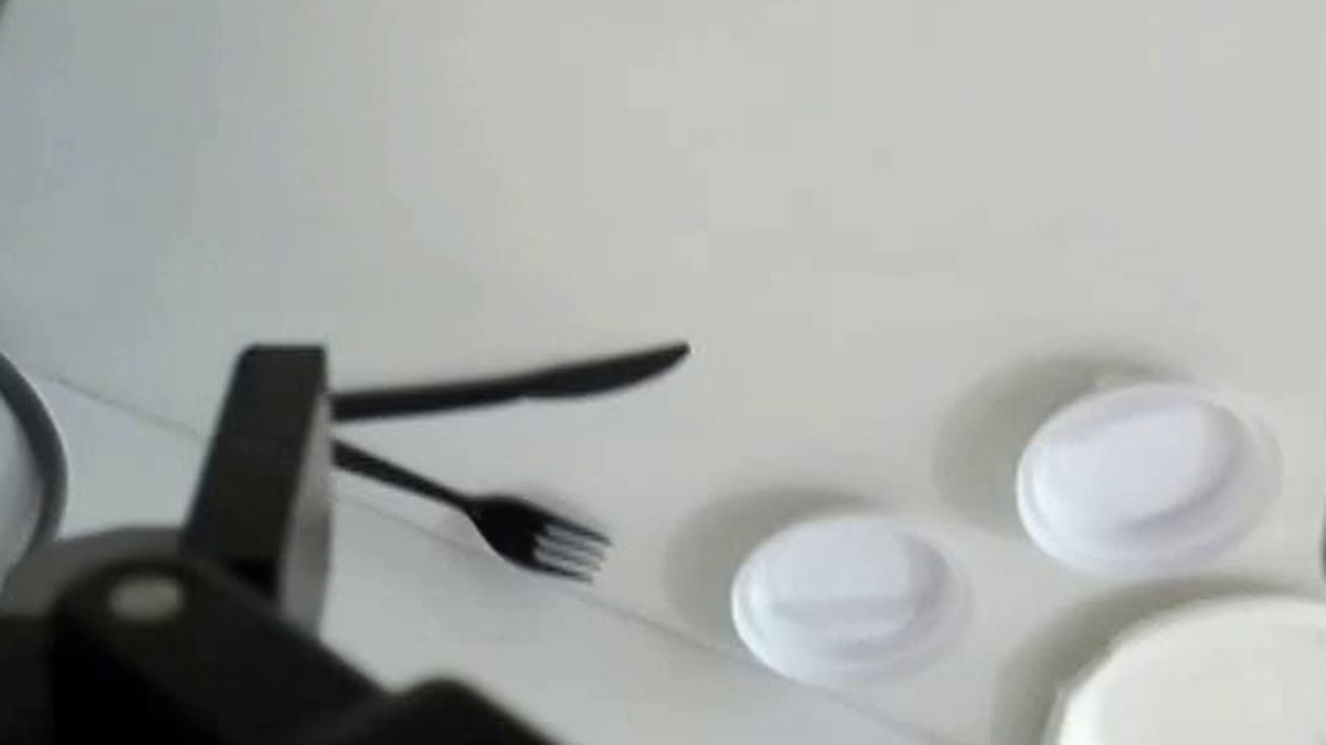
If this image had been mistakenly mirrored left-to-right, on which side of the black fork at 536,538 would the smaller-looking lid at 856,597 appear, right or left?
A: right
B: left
B
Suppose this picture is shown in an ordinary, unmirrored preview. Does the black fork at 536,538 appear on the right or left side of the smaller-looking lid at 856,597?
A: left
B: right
A
